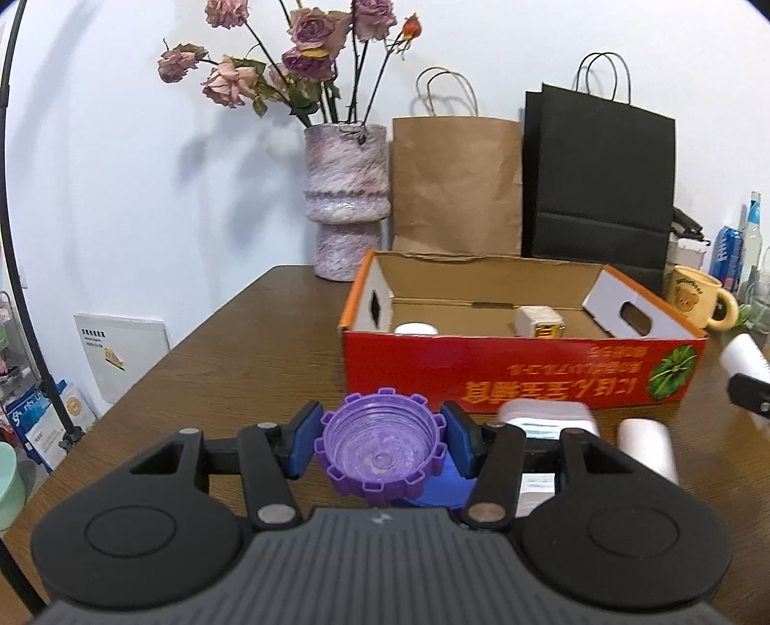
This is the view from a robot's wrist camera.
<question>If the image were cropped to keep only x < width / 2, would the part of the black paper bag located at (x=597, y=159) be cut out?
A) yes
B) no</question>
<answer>A</answer>
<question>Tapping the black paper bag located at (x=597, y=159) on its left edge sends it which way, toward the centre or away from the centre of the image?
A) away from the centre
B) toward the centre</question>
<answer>A</answer>
